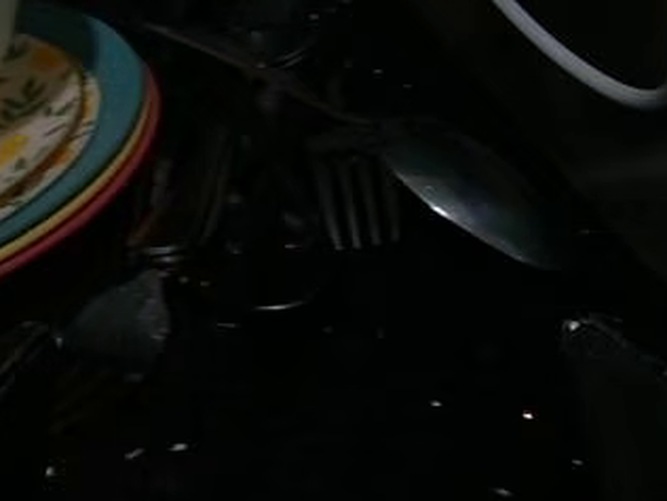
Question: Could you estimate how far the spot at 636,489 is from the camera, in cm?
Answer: 8.6 centimetres

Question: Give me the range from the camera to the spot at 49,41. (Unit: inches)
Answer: 11.8 inches

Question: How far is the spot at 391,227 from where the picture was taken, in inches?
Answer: 9.3 inches

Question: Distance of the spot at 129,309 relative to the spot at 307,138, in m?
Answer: 0.084 metres

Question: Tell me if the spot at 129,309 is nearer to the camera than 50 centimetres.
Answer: Yep

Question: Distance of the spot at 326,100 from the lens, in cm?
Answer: 28.9 centimetres

